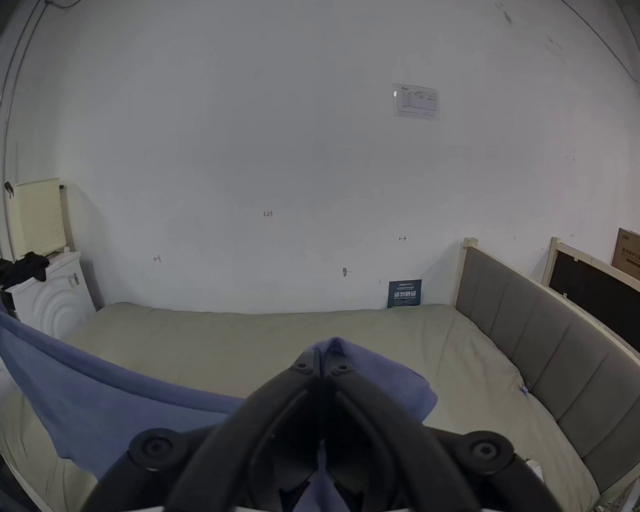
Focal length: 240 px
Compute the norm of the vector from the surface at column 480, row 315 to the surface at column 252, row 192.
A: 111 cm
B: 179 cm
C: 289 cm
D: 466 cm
A: 111 cm
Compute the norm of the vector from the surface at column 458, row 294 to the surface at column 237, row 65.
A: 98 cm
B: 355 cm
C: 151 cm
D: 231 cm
C: 151 cm
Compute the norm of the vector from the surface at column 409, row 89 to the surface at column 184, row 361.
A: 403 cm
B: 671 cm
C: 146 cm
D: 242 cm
C: 146 cm
